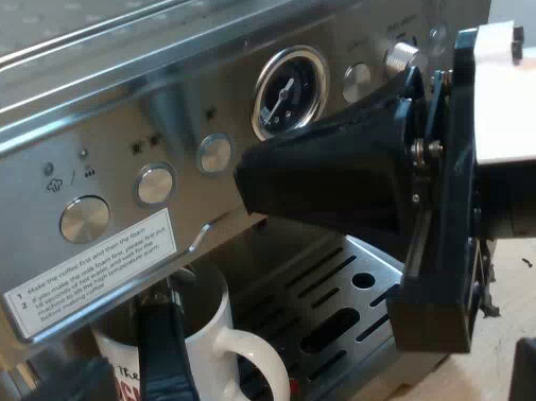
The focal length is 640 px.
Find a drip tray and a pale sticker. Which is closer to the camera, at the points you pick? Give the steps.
Drip tray: at (320, 309), depth: about 49.1 cm
Pale sticker: at (50, 296), depth: about 24.0 cm
Depths: 24.0 < 49.1
Answer: pale sticker
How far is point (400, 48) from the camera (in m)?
0.313
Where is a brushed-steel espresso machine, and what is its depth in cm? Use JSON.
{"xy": [114, 134], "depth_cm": 22.5}
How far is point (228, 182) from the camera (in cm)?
27.7
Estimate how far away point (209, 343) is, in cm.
36.1
